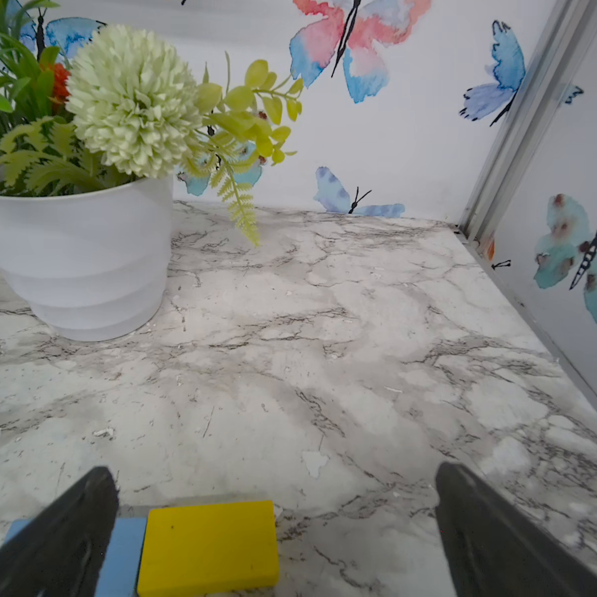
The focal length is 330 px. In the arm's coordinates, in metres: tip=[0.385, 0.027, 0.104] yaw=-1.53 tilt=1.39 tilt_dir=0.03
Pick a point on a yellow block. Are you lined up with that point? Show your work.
Yellow block: pixel (207, 548)
Going straight down, the gripper lands at: (254, 581)
Offset right in the image ≈ -0.022 m
Offset up in the image ≈ 0.011 m
Image right, in the arm's axes = (cos(yaw), sin(yaw)) = (cos(-1.53), sin(-1.53)) = (0.041, -0.999)
Image up, in the arm's axes = (-sin(yaw), cos(yaw)) = (0.999, 0.041)
Move = offset right × image right + offset up × image up = -0.022 × (0.041, -0.999) + 0.011 × (0.999, 0.041) = (0.010, 0.022) m
Goal = tip + move = (0.385, 0.027) + (0.010, 0.022) = (0.395, 0.049) m
Length of the move = √(0.010² + 0.022²) = 0.024 m
Lined up (within 0.02 m)? 0.024 ≥ 0.02, so no
